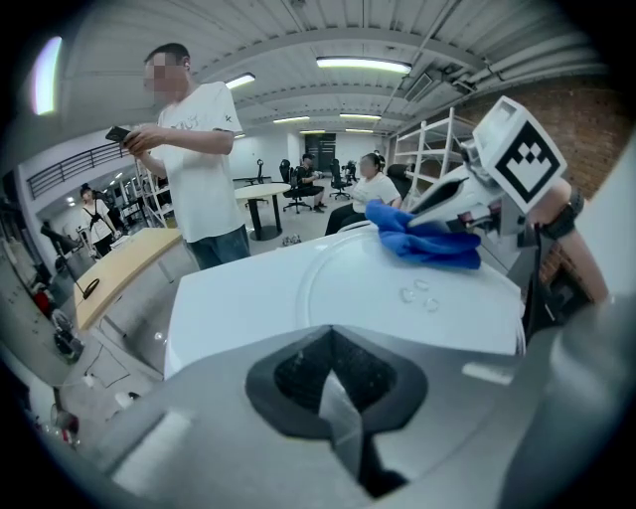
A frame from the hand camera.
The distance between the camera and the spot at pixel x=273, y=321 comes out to 0.124 m.
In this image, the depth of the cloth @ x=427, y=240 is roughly 0.177 m.
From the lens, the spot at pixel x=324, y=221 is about 2.834 m away.
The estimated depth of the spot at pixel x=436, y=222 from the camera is 0.165 m.
